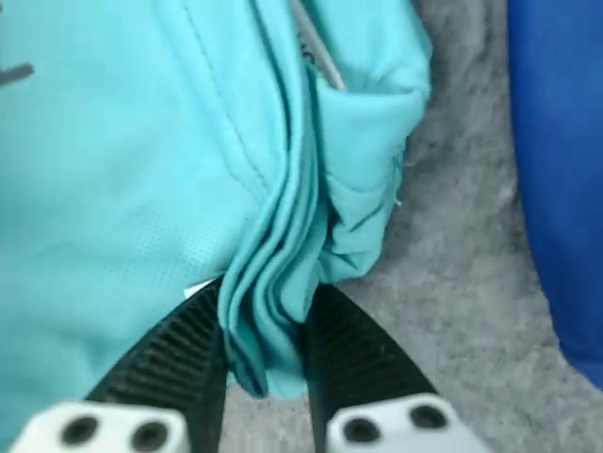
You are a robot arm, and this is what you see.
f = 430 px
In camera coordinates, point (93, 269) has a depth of 5 inches.
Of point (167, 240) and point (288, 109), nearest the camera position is point (288, 109).
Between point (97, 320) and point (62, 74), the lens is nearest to point (62, 74).
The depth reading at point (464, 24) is 4 inches.
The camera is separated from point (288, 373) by 4 inches.
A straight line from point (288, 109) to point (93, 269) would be 3 inches long.
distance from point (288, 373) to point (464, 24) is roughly 4 inches
